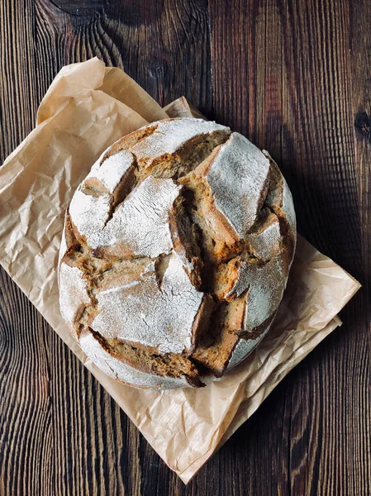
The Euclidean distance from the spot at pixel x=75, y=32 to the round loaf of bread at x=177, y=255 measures 12.2 in.
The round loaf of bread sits 25.5 in from the camera.
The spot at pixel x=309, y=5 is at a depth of 30.8 in.
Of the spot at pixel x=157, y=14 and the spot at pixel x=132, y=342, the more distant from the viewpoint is the spot at pixel x=157, y=14.
